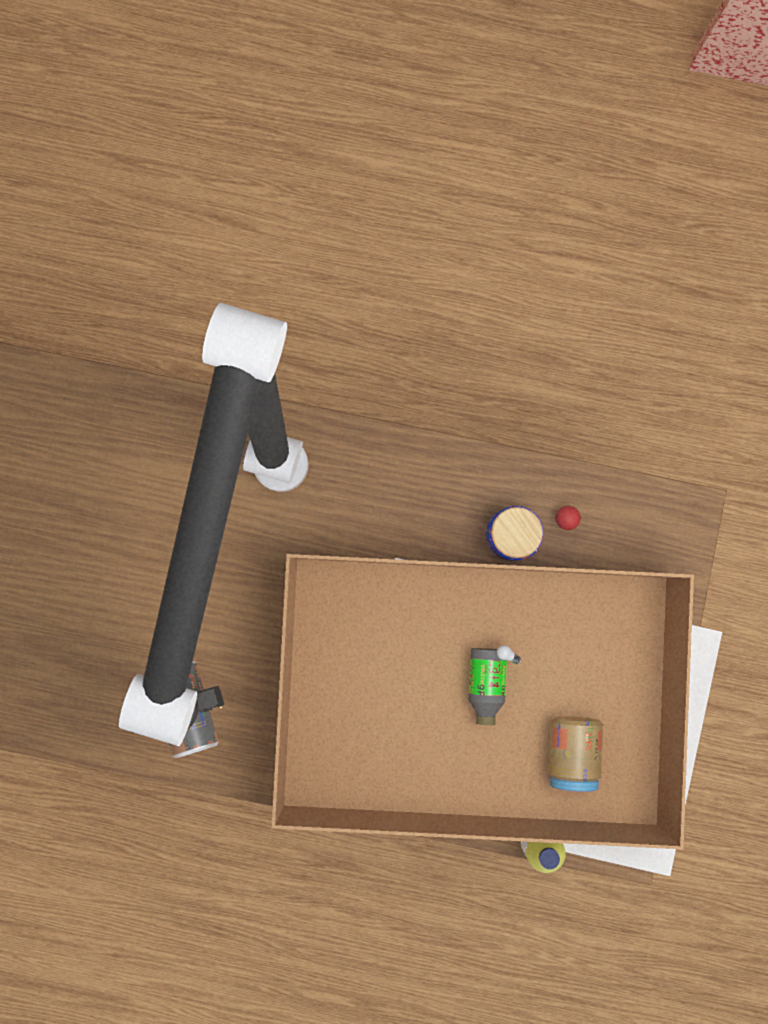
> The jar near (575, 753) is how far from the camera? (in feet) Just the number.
6.5
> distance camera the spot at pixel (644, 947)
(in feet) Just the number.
9.5
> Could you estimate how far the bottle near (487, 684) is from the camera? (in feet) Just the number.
6.6
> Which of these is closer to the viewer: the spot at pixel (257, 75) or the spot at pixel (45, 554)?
spot at pixel (45, 554)
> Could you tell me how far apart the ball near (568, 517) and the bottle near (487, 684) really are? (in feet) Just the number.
1.0
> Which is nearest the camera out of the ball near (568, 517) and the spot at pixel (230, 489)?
spot at pixel (230, 489)
